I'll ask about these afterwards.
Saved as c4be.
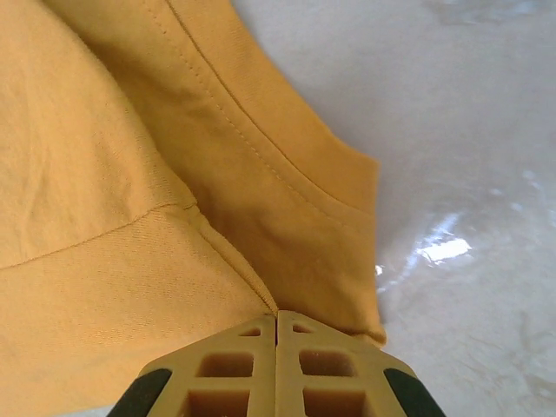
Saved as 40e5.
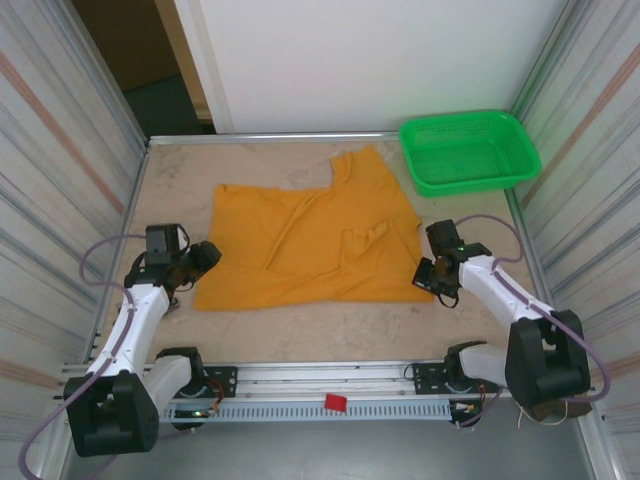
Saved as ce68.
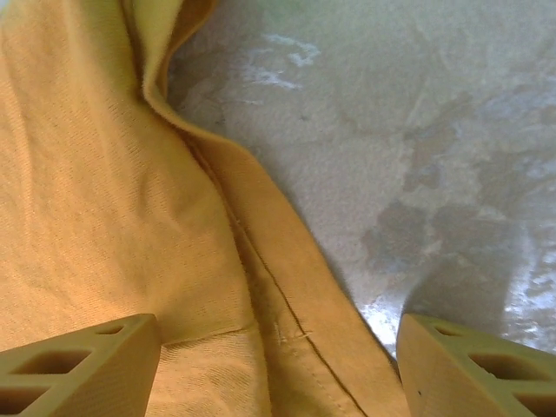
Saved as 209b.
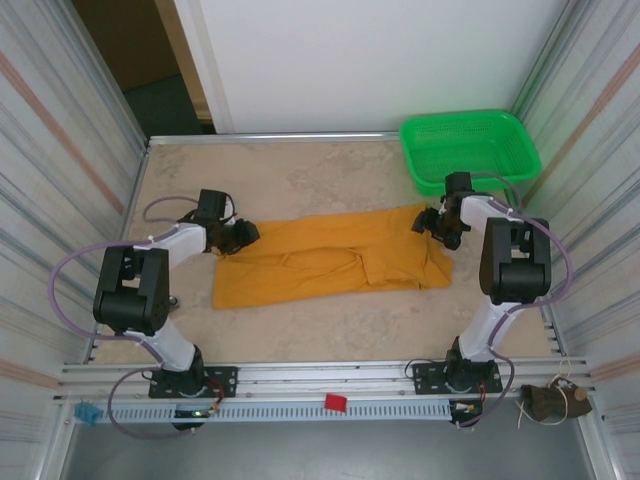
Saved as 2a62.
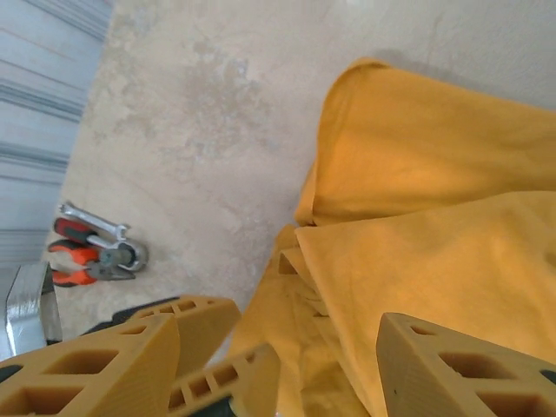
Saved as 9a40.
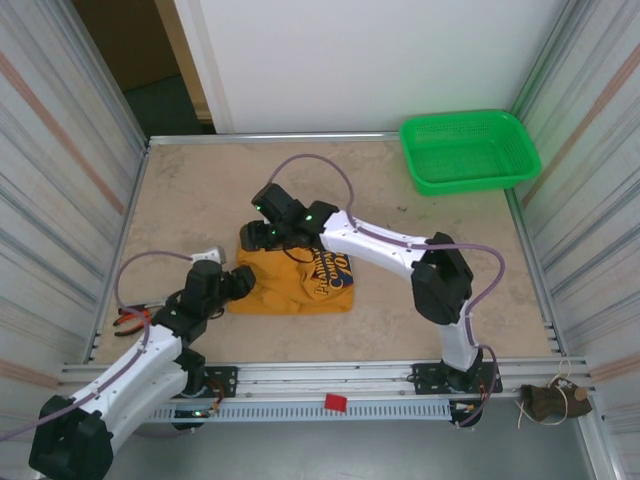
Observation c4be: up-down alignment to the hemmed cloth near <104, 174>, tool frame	3.1 centimetres up.
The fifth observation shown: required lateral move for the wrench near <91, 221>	Left.
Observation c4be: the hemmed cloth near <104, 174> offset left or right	5.8 centimetres left.
